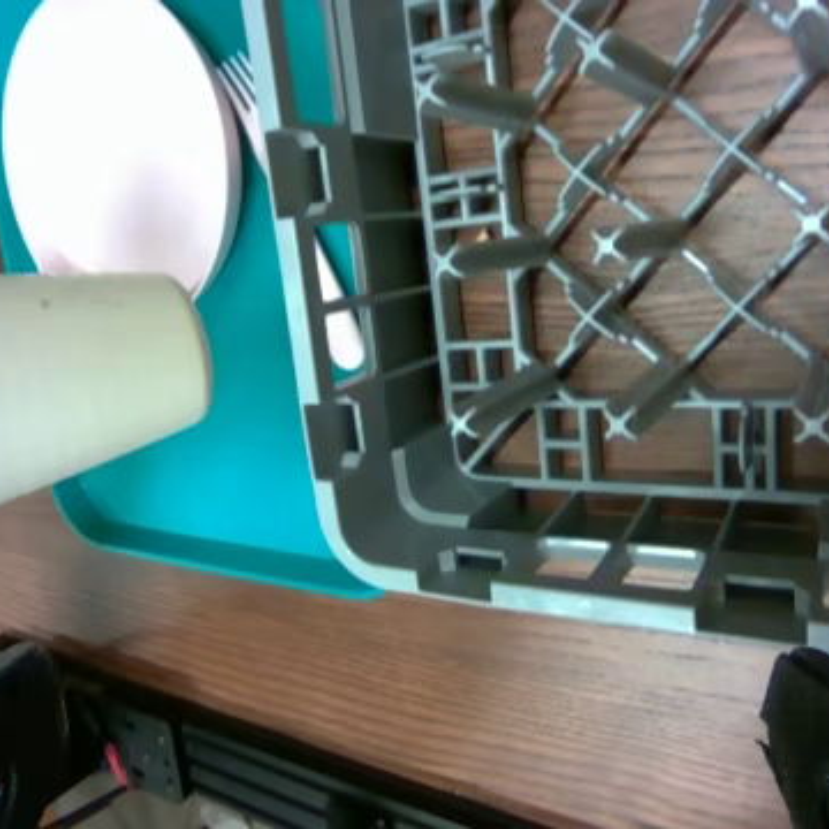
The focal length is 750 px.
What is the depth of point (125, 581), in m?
0.54
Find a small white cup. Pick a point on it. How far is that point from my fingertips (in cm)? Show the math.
Where the fingertips would meet: pixel (412, 686), depth ≈ 9.5 cm
Small white cup: pixel (65, 355), depth ≈ 22.4 cm
Forward = object depth - fingertip depth = 22.4 - 9.5 = 12.9 cm
Right of the fingertips ≈ -10.4 cm
Down from the fingertips ≈ -5.2 cm
Distance = sqrt(forward^2 + right^2 + down^2) = sqrt(12.9^2 + (-10.4)^2 + (-5.2)^2) = 17.4 cm
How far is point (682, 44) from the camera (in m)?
0.27
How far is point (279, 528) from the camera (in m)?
0.44
